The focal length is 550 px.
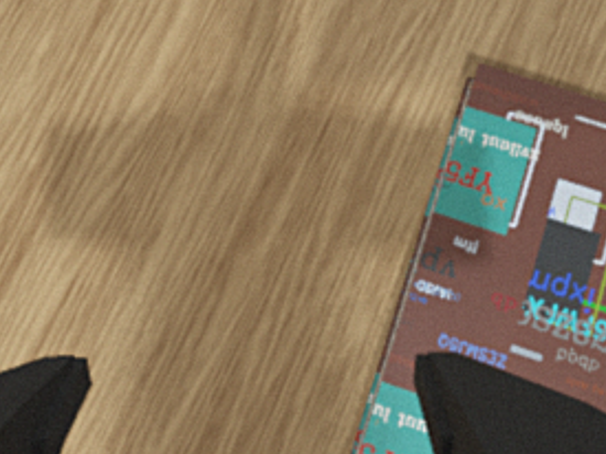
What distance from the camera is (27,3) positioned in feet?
0.69

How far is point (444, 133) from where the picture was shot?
205 mm

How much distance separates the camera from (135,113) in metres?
0.21

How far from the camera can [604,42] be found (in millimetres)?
206

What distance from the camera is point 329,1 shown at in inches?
8.19

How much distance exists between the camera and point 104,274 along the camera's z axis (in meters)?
0.20
